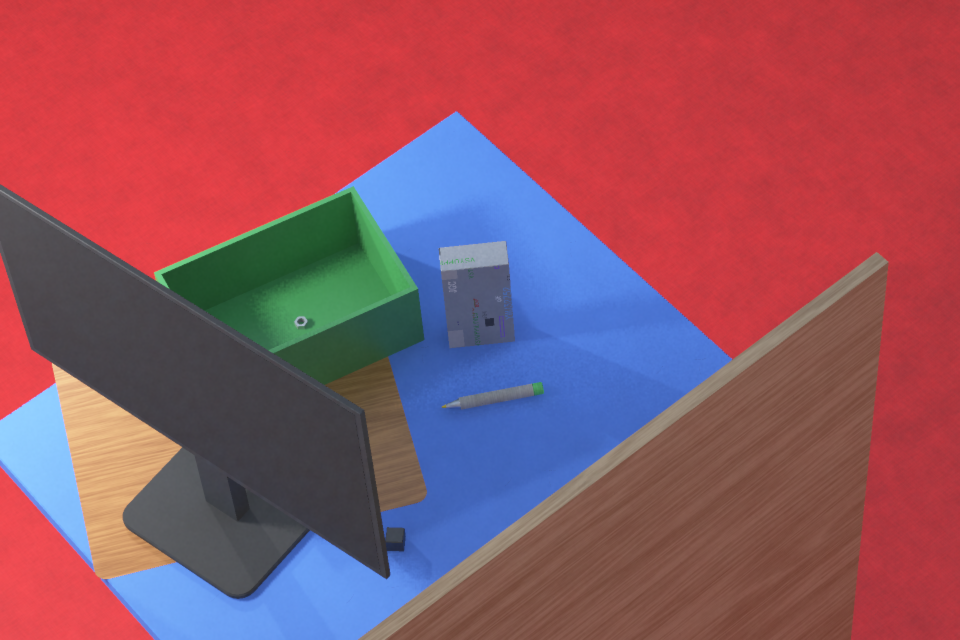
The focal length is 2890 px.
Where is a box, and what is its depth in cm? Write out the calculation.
Position in the image: (477, 294)
Edge pixels: (444, 298), (510, 291)
Span in pixels = sqrt((510 - 444)^2 + (298 - 291)^2) = 66 px
Real span: about 8.8 cm
Distance from the camera = focal length * real span / span in pixels = 2890 * 8.8 / 66 = 385.3 cm
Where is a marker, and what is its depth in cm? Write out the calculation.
Position in the image: (496, 396)
Edge pixels: (442, 406), (542, 387)
Span in pixels = sqrt((542 - 442)^2 + (406 - 387)^2) = 102 px
Real span: about 13.7 cm
Distance from the camera = focal length * real span / span in pixels = 2890 * 13.7 / 102 = 388.2 cm
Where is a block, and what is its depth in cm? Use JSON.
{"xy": [395, 539], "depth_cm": 375.3}
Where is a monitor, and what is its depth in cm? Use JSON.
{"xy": [207, 400], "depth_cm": 353.8}
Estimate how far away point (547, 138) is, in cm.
518.5
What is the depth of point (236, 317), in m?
4.00
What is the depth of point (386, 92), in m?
5.27
